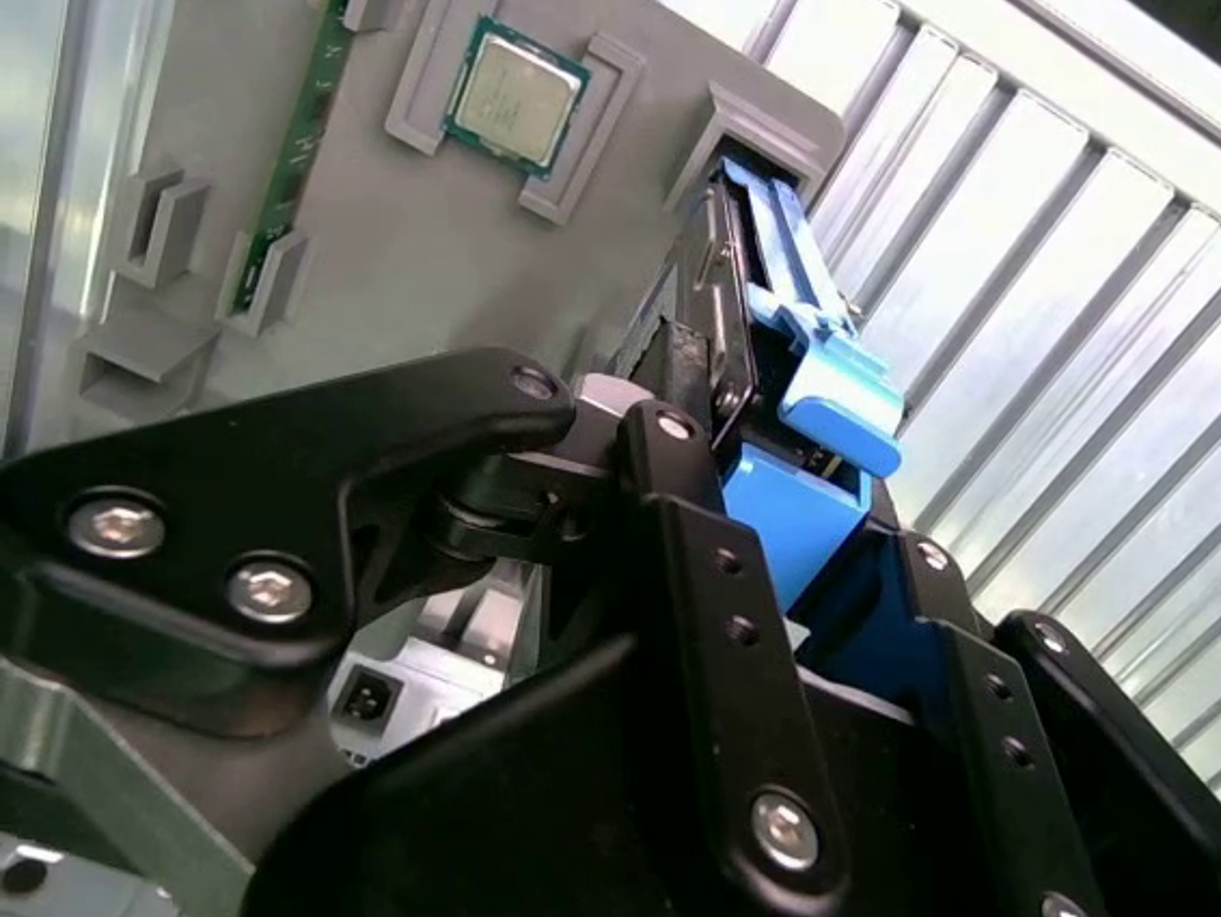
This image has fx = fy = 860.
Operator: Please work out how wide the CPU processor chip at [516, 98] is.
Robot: about 0.035m
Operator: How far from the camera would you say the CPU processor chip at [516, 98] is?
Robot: about 0.268m
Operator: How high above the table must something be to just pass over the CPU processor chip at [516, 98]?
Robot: about 0.017m
